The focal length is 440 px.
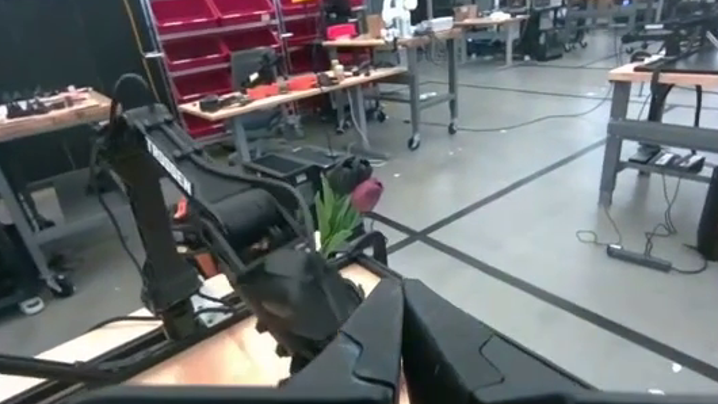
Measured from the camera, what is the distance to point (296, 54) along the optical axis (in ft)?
16.076

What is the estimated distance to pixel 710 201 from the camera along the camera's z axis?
212.0 cm

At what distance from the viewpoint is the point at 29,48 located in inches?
141.55

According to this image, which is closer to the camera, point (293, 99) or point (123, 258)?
point (123, 258)

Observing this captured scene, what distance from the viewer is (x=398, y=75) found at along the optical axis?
12.693ft

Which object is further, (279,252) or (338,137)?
(338,137)

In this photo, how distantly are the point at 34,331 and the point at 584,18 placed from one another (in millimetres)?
7552

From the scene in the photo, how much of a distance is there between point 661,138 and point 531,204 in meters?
0.825

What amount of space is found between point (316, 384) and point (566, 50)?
8.009m

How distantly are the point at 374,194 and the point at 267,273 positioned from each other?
19.3 cm

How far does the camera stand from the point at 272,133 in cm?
437.4

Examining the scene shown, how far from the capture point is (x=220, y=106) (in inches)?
126.07

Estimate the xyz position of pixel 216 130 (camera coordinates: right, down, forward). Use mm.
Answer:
(-1364, -675, 4202)

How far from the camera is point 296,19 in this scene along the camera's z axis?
16.036 feet

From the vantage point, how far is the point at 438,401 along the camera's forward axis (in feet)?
0.235

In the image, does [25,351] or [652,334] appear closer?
[652,334]

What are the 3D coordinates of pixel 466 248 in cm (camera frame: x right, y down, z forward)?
(62.5, 27.3, 252.8)

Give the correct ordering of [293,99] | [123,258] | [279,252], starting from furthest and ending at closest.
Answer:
[293,99], [123,258], [279,252]

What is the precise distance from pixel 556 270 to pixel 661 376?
73.2 centimetres

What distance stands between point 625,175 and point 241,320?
319.3 centimetres

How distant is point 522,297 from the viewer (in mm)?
2084

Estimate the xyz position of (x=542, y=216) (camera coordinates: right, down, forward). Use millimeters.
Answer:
(1168, 92, 2770)

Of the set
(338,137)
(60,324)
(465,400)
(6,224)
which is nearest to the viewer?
(465,400)
